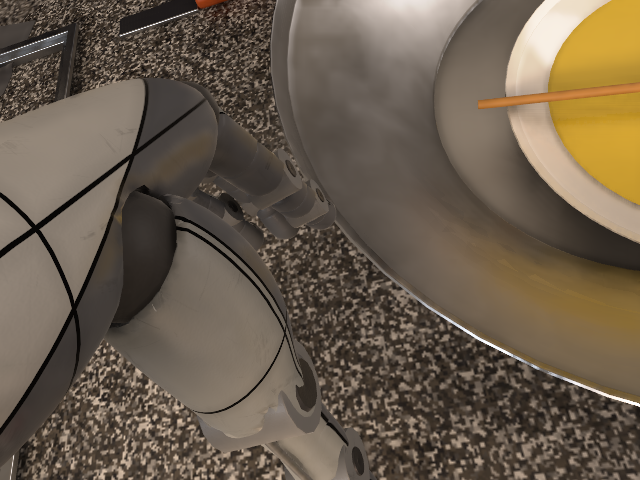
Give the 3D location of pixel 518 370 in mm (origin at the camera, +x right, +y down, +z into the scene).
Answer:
(191, 126, 476)

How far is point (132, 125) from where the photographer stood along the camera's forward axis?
0.307 ft

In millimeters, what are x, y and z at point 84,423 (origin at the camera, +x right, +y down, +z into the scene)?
(-275, 215, 578)

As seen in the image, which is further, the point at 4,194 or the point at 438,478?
the point at 438,478

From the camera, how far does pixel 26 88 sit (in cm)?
86.9

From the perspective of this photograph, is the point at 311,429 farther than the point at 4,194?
Yes

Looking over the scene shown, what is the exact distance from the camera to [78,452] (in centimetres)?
56.6

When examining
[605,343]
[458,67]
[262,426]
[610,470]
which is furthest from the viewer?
[458,67]

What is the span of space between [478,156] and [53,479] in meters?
0.610

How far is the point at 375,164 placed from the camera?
0.492 metres

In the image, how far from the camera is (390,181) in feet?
1.586

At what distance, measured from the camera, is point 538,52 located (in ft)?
1.824

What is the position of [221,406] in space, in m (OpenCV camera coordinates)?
(-0.020, 0.034, 0.100)

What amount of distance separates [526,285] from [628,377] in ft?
0.340

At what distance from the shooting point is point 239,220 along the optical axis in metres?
0.218

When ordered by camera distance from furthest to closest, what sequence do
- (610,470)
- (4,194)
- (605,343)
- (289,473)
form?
(610,470), (605,343), (289,473), (4,194)

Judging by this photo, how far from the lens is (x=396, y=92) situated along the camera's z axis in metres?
0.579

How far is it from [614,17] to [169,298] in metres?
0.643

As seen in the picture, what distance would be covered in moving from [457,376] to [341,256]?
0.597ft

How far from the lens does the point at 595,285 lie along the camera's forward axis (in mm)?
433

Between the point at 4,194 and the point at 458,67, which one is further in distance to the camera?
the point at 458,67

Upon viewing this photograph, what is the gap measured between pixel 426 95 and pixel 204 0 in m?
0.431

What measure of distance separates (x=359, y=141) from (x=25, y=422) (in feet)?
1.526
